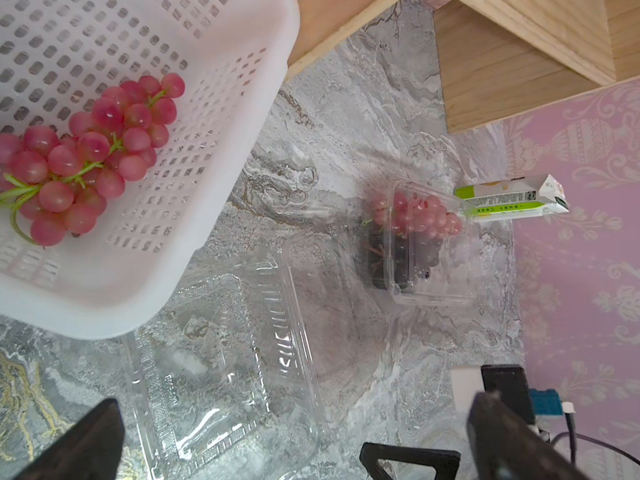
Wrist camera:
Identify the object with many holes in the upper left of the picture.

It is a white plastic basket.

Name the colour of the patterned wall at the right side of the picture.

Pink

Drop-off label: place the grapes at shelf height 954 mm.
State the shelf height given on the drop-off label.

954 mm

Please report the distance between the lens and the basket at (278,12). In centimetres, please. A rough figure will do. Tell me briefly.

Close to 25 cm.

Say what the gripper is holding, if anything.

Nothing

